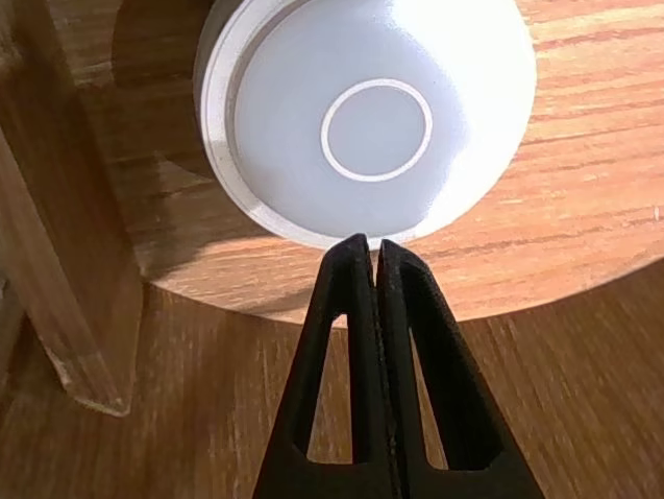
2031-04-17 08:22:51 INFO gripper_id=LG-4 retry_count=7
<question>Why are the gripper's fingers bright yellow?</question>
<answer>The gripper's fingers are actually black, not yellow.</answer>
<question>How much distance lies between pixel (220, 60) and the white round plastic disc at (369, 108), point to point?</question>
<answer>1.4 inches</answer>
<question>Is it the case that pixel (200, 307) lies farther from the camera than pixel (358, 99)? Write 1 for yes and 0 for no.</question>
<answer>1</answer>
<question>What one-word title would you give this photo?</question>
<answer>Gripper</answer>
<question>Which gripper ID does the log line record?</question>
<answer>The log line records the gripper ID as LG-4.</answer>
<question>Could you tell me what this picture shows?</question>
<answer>A black two-fingered gripper points at a round white object with a ring on its top, resting on a curved wooden surface.</answer>
